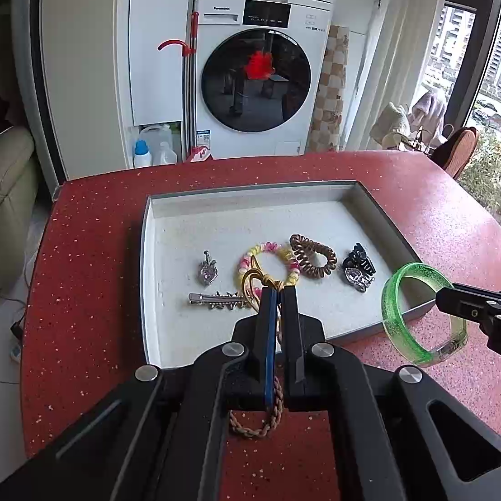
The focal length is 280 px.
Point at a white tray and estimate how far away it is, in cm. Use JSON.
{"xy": [338, 214], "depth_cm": 38.6}
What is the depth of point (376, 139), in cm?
98.2
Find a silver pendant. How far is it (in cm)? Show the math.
Position in the image: (207, 269)
Edge pixels: (208, 252), (208, 285)
Span in the image = 285 − 252 = 33 px
True span ≈ 3.4 cm
Depth = focal length × true span / span in the image = 280 × 3.4 / 33 = 28.8 cm
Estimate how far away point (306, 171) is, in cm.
46.5
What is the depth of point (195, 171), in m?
0.424
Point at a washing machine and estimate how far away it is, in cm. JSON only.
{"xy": [260, 50], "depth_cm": 101.8}
